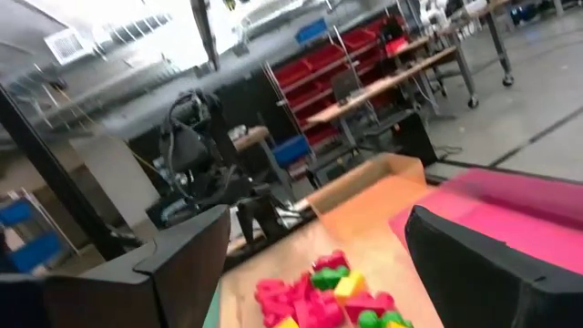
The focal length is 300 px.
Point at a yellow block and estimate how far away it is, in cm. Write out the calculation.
Pixel: (351, 285)
Edges: (335, 296), (363, 277)
Apparent size = sqrt((363 - 335)^2 + (296 - 277)^2) = 34 px
True size ≈ 5.5 cm
Distance from the camera = focal length * true size / apparent size = 300 * 5.5 / 34 = 48.5 cm
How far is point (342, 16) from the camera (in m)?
4.712
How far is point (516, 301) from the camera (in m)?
0.060
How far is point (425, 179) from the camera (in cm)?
65.9
